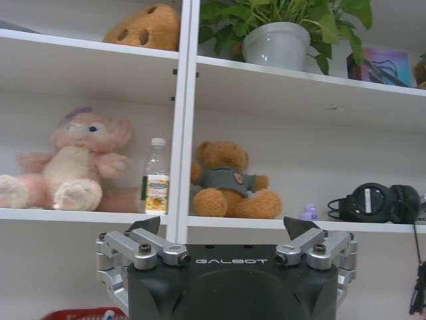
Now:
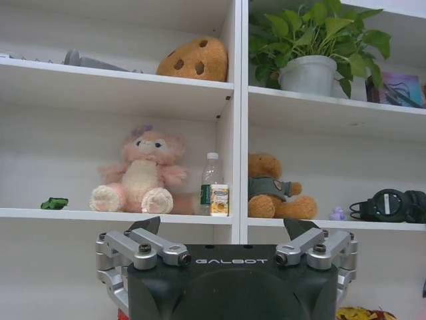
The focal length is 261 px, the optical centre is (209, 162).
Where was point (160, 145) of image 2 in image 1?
[96, 129]
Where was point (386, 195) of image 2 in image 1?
[367, 190]
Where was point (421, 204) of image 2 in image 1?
[408, 201]
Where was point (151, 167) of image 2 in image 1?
[81, 154]
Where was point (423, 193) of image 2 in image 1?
[411, 188]
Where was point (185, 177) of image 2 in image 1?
[122, 167]
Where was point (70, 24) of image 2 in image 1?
out of view
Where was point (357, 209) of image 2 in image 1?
[336, 206]
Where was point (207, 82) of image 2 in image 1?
[145, 49]
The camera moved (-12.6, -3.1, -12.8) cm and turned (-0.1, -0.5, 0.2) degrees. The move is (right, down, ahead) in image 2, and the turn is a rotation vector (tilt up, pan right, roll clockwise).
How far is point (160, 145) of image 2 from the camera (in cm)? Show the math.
Match in image 1: (96, 129)
Lens distortion: small
With the camera's turn undone = (96, 129) rotated by (0.1, 0.5, -0.2) degrees = (99, 129)
Parallax in x = 99 - 160 = -61 px
Pixels from centre = 99 - 209 = -110 px
Depth = (focal length * move right - pixels from centre * move ahead) / parallax = (261 * (-12.6) - (-110) * (-12.8)) / (-61) = (-3288.6 - 1408) / (-61) = -4696.6 / (-61) = 77.0 cm
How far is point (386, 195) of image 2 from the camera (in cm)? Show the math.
Match in image 1: (367, 190)
Lens distortion: small
With the camera's turn undone = (367, 190) rotated by (0.1, 0.5, -0.2) degrees = (370, 189)
Parallax in x = 370 - 386 = -16 px
Pixels from centre = 370 - 209 = 161 px
Depth = (focal length * move right - pixels from centre * move ahead) / parallax = (261 * (-12.6) - 161 * (-12.8)) / (-16) = (-3288.6 - (-2060.8)) / (-16) = -1227.8 / (-16) = 76.7 cm
